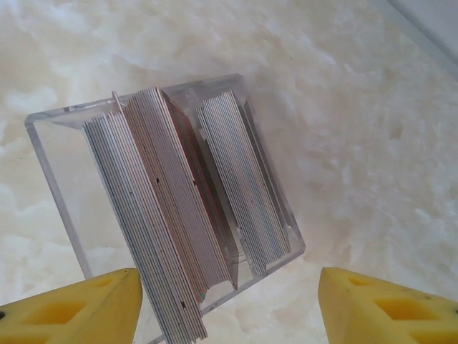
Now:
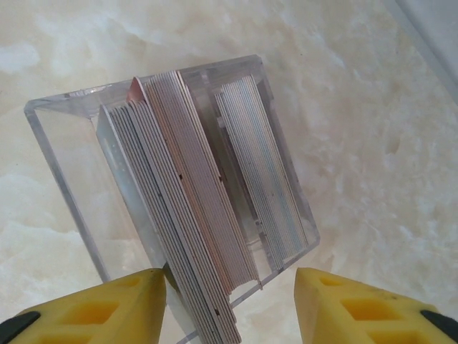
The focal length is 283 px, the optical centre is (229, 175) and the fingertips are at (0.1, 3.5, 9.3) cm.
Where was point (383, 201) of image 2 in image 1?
[394, 186]
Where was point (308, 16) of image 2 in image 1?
[292, 22]
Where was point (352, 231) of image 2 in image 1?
[366, 219]
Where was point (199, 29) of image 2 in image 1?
[192, 50]
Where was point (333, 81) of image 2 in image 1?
[325, 78]
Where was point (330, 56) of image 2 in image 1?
[320, 56]
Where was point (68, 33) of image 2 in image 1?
[79, 73]
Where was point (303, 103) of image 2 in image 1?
[299, 103]
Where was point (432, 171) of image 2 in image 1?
[442, 151]
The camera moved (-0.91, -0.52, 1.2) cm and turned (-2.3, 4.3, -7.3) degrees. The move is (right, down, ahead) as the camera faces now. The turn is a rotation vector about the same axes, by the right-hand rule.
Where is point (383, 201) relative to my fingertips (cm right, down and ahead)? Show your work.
Match in image 1: (394, 186)
Lens distortion: small
With the camera's turn undone = (394, 186) rotated by (2.3, -4.3, 7.3) degrees = (365, 193)
Parallax in x = 365 - 383 = -18 px
Pixels from centre = 365 - 229 = 136 px
Depth = (focal length · move right - pixels from centre · move ahead) / parallax = (283 · (-0.91) - 136 · 1.2) / (-18) = (-257.53 - 163.2) / (-18) = -420.73 / (-18) = 23.4 cm
Right of the camera ≈ 13.0 cm
Down from the camera ≈ 2.2 cm
From the fingertips = (right, down, depth) - fingertips = (13.0, 2.2, 23.4) - (0.1, 3.5, 9.3) = (12.9, -1.3, 14.1) cm
Is that point where the fingertips would close? no
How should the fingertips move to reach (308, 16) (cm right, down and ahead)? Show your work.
Match in image 1: (292, 22)
Lens distortion: small
With the camera's turn undone = (292, 22) rotated by (2.3, -4.3, 7.3) degrees = (291, 18)
Parallax in x = 291 - 308 = -17 px
Pixels from centre = 291 - 229 = 62 px
Depth = (focal length · move right - pixels from centre · move ahead) / parallax = (283 · (-0.91) - 62 · 1.2) / (-17) = (-257.53 - 74.4) / (-17) = -331.93 / (-17) = 19.5 cm
Right of the camera ≈ 5.5 cm
Down from the camera ≈ -11.1 cm
From the fingertips = (right, down, depth) - fingertips = (5.5, -11.1, 19.5) - (0.1, 3.5, 9.3) = (5.4, -14.6, 10.2) cm
Is that point where the fingertips would close? no
